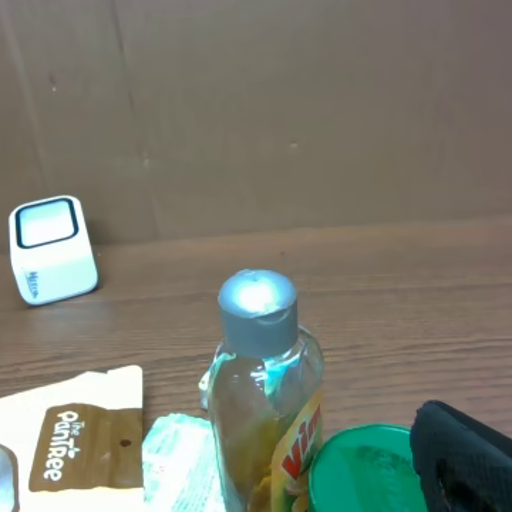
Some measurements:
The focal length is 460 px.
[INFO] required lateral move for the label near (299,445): right
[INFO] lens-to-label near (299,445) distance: 7.7 inches
